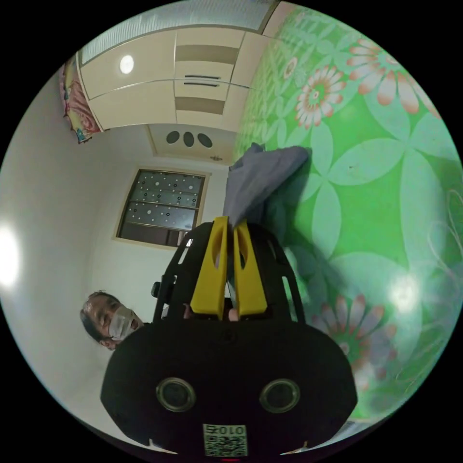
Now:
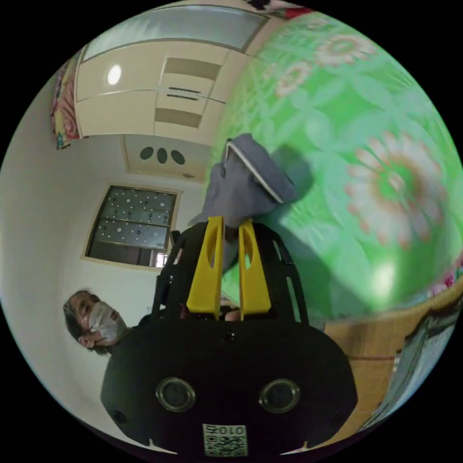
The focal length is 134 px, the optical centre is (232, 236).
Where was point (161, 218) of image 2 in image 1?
[189, 200]
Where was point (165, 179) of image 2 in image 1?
[193, 161]
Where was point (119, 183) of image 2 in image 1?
[147, 167]
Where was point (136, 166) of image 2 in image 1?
[163, 149]
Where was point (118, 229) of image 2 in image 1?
[148, 212]
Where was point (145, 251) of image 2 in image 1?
[173, 232]
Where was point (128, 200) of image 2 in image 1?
[157, 183]
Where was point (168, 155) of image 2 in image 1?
[194, 138]
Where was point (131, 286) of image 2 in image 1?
[160, 264]
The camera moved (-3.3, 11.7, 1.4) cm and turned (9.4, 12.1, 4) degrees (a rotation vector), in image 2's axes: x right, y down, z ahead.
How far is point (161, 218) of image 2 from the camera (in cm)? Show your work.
Match in image 1: (189, 200)
Lens distortion: too large to triangulate
Estimated depth ≈ 214.7 cm
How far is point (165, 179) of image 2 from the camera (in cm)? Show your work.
Match in image 1: (193, 161)
Lens distortion: too large to triangulate
Estimated depth ≈ 230.5 cm
